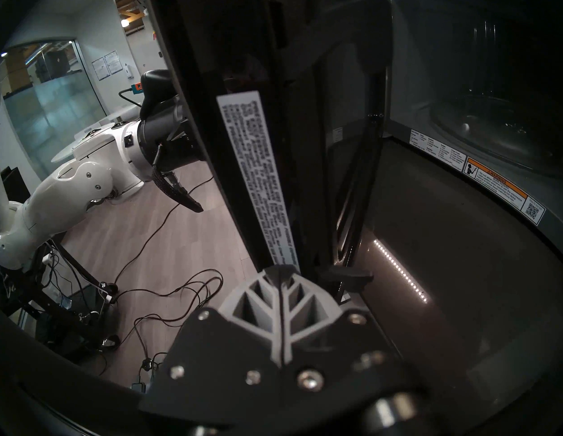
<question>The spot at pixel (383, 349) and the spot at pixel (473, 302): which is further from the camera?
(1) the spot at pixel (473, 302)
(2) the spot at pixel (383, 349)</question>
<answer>(1)</answer>
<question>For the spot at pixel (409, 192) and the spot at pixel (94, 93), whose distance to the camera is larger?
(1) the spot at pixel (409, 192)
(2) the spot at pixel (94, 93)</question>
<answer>(2)</answer>
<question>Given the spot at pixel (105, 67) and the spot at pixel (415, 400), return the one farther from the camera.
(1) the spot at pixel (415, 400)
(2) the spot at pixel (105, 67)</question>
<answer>(2)</answer>
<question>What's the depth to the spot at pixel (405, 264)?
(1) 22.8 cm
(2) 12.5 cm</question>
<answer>(1)</answer>
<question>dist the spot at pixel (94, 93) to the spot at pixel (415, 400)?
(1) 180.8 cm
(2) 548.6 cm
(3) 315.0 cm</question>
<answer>(2)</answer>
